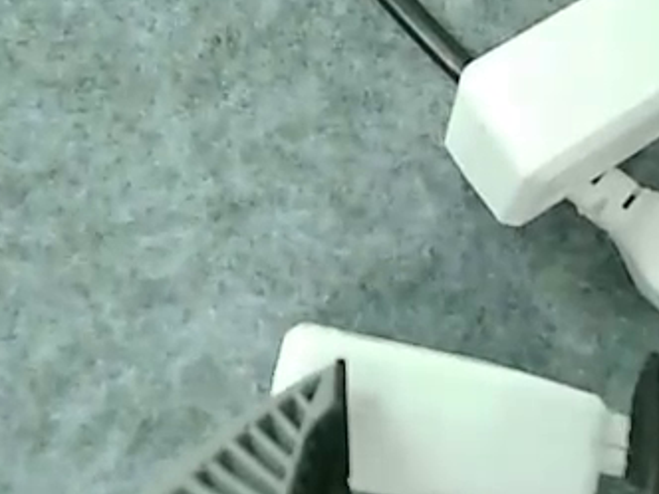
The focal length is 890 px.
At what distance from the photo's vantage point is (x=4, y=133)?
0.528 feet

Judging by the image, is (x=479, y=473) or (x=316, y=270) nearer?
(x=479, y=473)

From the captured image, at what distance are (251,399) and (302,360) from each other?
30 millimetres

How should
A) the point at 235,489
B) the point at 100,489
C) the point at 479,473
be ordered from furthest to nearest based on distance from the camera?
1. the point at 100,489
2. the point at 479,473
3. the point at 235,489

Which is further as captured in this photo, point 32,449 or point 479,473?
point 32,449

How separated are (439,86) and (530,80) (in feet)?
0.116

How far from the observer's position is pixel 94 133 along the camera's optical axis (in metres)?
0.161

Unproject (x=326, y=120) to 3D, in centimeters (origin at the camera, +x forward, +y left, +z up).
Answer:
(16.3, 0.1, 2.3)

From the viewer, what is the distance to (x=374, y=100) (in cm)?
16.4

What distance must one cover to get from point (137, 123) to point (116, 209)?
0.051 feet

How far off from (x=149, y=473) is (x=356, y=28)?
0.086m

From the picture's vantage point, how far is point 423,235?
161mm

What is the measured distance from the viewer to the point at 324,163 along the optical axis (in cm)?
16.2

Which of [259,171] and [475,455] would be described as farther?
[259,171]

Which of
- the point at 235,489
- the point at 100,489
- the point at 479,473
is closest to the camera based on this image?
the point at 235,489

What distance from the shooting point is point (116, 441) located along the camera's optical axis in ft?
0.510

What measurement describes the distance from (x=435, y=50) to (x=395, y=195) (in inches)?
1.11

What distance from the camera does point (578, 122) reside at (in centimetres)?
13.1

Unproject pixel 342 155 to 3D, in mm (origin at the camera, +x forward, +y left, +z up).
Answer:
(162, -2, 16)

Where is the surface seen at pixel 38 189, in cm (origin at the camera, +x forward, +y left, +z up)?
(16.0, 4.9, 1.0)

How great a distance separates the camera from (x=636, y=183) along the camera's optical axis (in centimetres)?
15.5

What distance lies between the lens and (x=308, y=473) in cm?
10.4

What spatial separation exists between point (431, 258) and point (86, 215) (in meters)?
0.060
